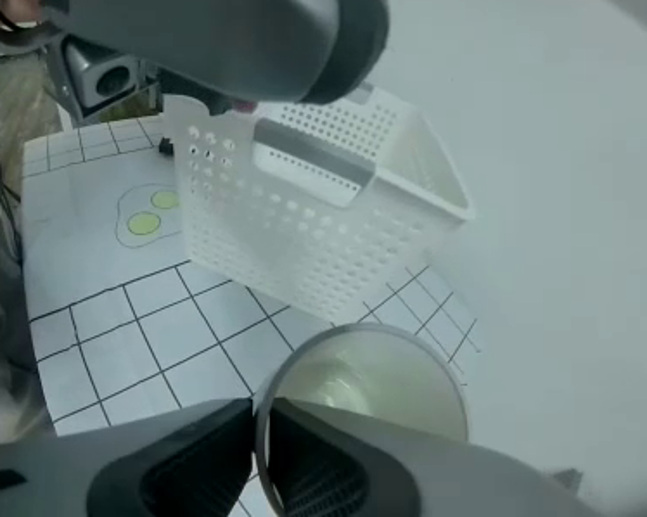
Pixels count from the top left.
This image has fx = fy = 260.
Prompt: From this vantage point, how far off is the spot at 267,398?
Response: Around 3.8 inches.

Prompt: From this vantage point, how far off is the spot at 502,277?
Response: Around 19.8 inches.

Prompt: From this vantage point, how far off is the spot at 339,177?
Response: Around 6.8 inches.

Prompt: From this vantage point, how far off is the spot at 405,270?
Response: Around 18.9 inches.

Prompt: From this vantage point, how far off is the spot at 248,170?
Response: Around 7.6 inches.

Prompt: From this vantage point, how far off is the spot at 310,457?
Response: Around 3.0 inches.

